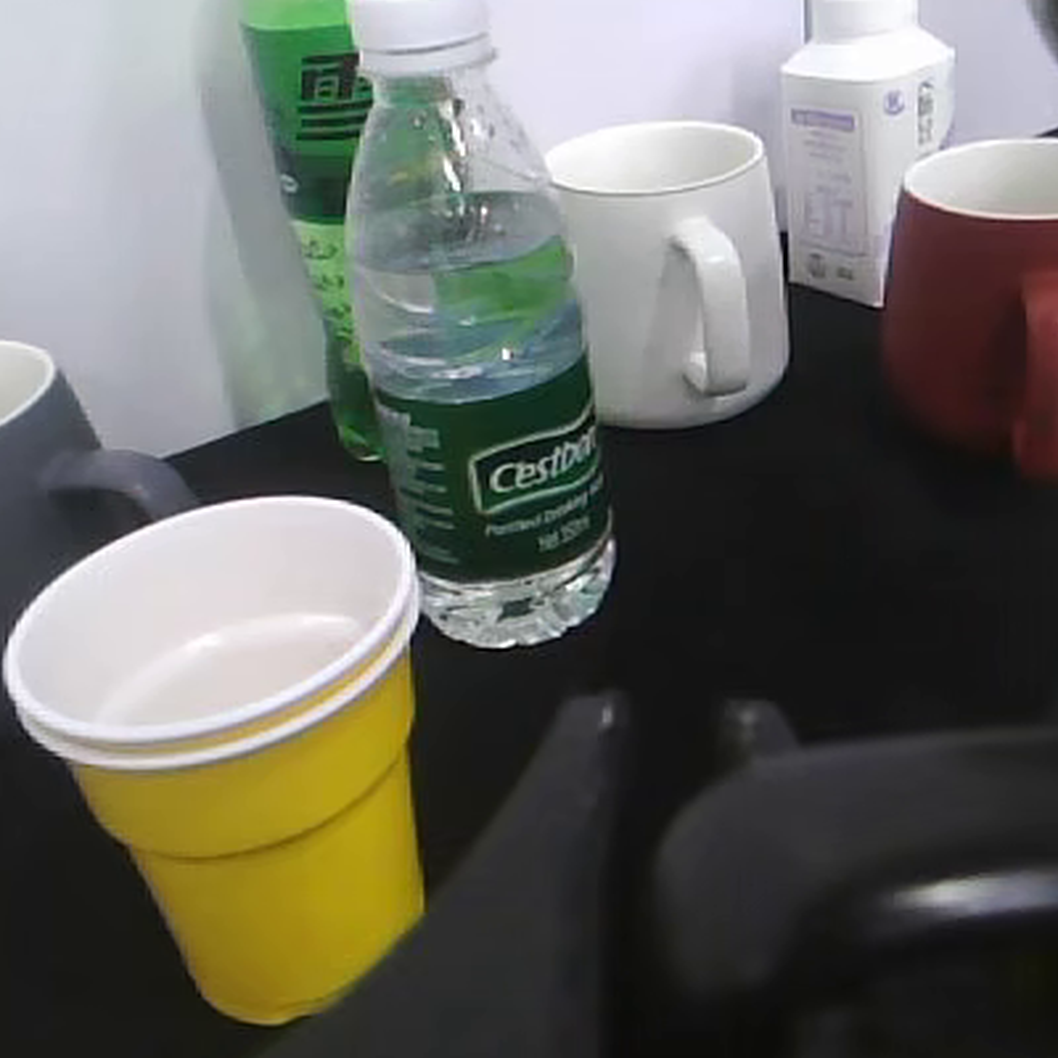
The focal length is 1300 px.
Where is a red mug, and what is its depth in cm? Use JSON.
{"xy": [1024, 279], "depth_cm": 37.6}
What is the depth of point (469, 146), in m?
0.302
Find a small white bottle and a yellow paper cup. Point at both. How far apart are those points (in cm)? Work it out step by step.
Small white bottle: at (866, 120), depth ≈ 50.8 cm
Yellow paper cup: at (231, 755), depth ≈ 21.2 cm
Difference in the image plane ≈ 23.5 cm
Depth difference = 50.8 - 21.2 = 29.6 cm
Total distance = sqrt(difference in the image plane^2 + depth difference^2) = sqrt(23.5^2 + 29.6^2) = 37.8 cm
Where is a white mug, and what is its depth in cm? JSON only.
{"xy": [667, 265], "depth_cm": 42.6}
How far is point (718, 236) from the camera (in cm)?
41.4
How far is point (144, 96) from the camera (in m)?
0.424
